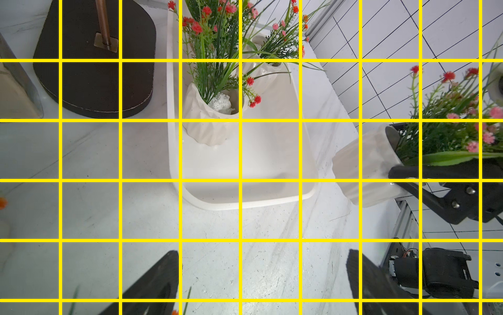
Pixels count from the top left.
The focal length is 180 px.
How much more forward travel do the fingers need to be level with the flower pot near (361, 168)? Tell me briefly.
Approximately 13.7 cm.
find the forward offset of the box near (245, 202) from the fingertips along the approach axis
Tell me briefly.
11.6 cm.
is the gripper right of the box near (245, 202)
Yes.
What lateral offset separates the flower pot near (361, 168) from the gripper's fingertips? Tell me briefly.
Approximately 13.4 cm right.
